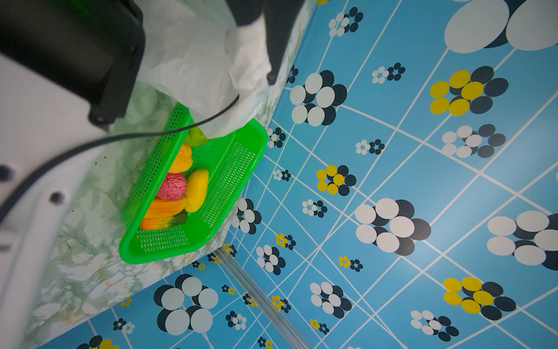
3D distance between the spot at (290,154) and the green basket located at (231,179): 23 cm
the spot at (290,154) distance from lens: 68 cm
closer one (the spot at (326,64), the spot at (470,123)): the spot at (470,123)
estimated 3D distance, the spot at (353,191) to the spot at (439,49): 36 cm
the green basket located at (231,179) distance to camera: 57 cm
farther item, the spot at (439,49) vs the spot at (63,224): the spot at (439,49)
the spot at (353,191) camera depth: 58 cm
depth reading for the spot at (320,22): 56 cm
